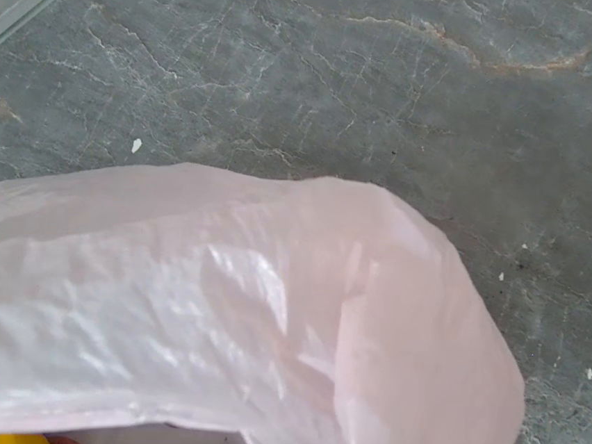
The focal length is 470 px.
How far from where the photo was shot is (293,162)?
0.328m

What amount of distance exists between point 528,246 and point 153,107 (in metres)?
0.281

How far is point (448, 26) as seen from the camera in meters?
0.335

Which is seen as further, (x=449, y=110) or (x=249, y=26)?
(x=249, y=26)

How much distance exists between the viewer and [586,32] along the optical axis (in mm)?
310

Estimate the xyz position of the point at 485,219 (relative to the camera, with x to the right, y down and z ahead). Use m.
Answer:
(0.124, -0.002, 0.289)

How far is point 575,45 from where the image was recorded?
0.309 metres

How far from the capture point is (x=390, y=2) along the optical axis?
35.1cm

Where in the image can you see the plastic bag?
(95, 312)

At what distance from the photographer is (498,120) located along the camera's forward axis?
0.306m

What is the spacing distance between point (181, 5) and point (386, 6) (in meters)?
0.161

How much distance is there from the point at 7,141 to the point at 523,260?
1.229ft

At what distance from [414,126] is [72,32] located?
0.278m

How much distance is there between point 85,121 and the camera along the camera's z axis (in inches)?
14.76

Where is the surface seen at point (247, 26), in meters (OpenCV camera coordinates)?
(-0.034, -0.141, 0.371)

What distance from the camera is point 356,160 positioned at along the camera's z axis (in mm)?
320

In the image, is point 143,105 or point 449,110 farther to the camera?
point 143,105
